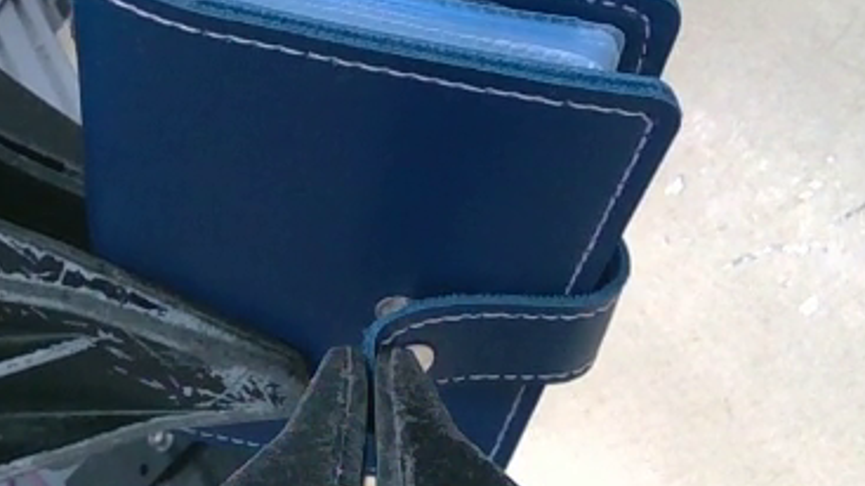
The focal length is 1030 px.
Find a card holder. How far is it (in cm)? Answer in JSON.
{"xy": [366, 178], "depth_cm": 13.4}
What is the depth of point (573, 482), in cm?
40.7
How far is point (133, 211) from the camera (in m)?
0.15
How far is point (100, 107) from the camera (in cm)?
13.5
